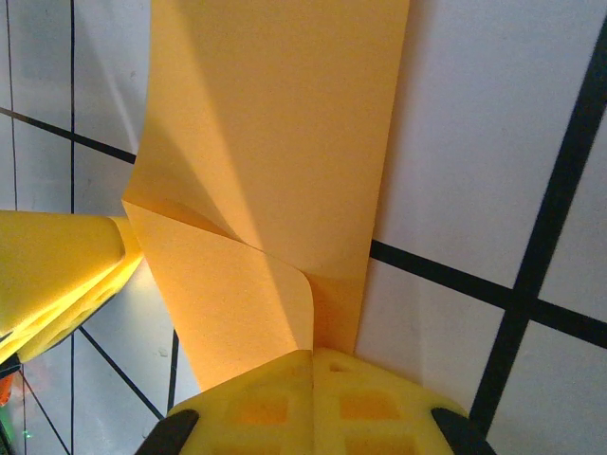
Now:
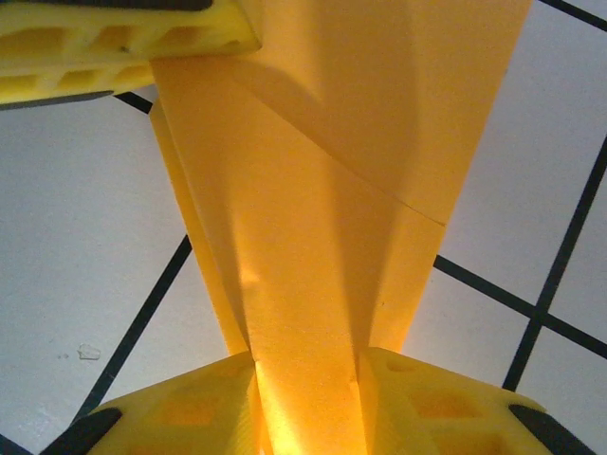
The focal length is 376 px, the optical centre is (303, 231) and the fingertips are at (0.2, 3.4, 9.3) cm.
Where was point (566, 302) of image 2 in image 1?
[563, 283]
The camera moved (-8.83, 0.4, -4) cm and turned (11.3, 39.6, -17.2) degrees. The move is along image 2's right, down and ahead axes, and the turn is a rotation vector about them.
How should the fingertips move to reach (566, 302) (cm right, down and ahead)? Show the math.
In image 1: (563, 283)
Lens distortion: small
Corrected for the turn = (563, 283) rotated by (-11.3, -39.6, 17.2) degrees = (245, 378)
Disparity in x = 245 - 566 = -321 px
Pixels from centre = 245 - 303 = -58 px
Depth = (focal length * move right - pixels from centre * move ahead) / disparity = (376 * (-8.83) - (-58) * (-4)) / (-321) = (-3320.08 - 232) / (-321) = -3552.08 / (-321) = 11.1 cm
Right of the camera = (x - centre x) * depth / focal length = (566 - 303) * 11.1 / 376 = 7.8 cm
Down from the camera = (y - centre y) * depth / focal length = (302 - 231) * 11.1 / 376 = 2.1 cm
Offset = (right, down, depth) - fingertips = (7.8, 2.1, 11.1) - (0.2, 3.4, 9.3) = (7.6, -1.3, 1.8) cm
Between the fingers? no
